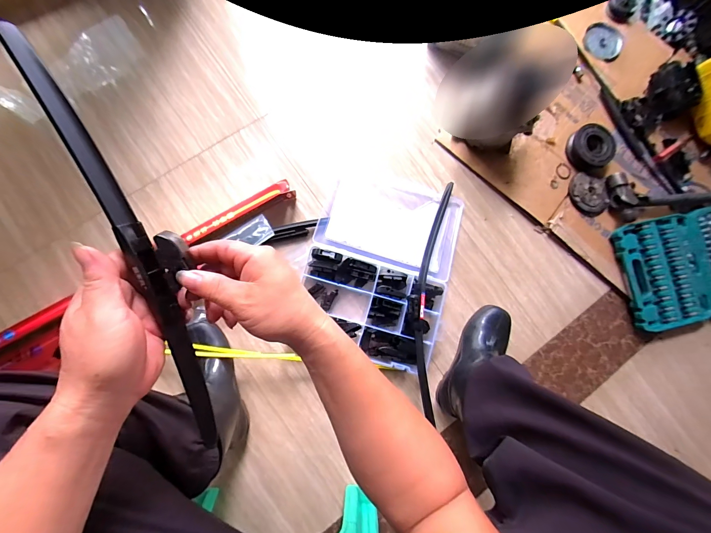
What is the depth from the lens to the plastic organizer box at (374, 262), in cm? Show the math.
Edges: (417, 183), (372, 361)
Physical span parallel to the image plane ≈ 39.5 cm
Apparent span = sqrt((417 - 372)^2 + (361 - 183)^2) = 184 px
Focal length ≈ 310 px
Depth = focal length * physical span / apparent span = 310 * 39.5 / 184 = 66.5 cm
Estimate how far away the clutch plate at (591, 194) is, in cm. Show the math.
Edges: (589, 175), (589, 216)
Physical span parallel to the image plane ≈ 9.7 cm
Apparent span = 216 - 175 = 41 px
Depth = focal length * physical span / apparent span = 310 * 9.7 / 41 = 73.3 cm
